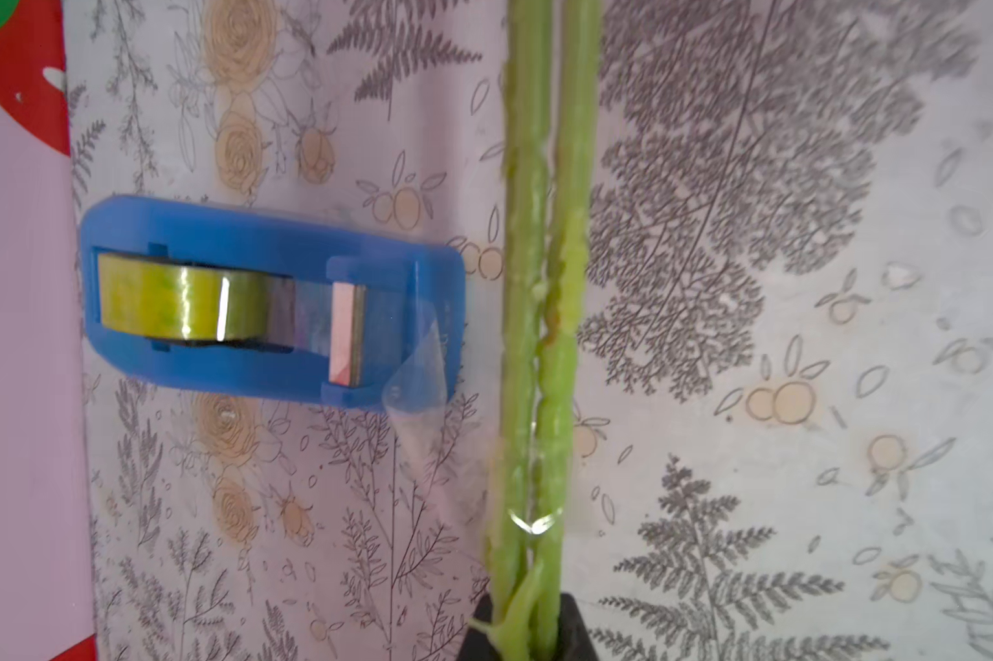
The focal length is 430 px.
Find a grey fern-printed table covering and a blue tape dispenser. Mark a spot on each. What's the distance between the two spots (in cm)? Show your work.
Grey fern-printed table covering: pixel (868, 508), depth ≈ 11.0 cm
Blue tape dispenser: pixel (234, 301), depth ≈ 12.1 cm
Gap in the image plane ≈ 17.5 cm
Depth gap = 12.1 - 11.0 = 1.1 cm
Total distance = √(gap in the image plane² + depth gap²) = √(17.5² + 1.1²) = 17.5 cm
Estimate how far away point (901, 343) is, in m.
0.103
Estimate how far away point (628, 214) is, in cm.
12.0
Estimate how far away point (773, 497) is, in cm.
11.7
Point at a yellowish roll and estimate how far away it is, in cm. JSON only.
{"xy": [165, 301], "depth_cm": 11.4}
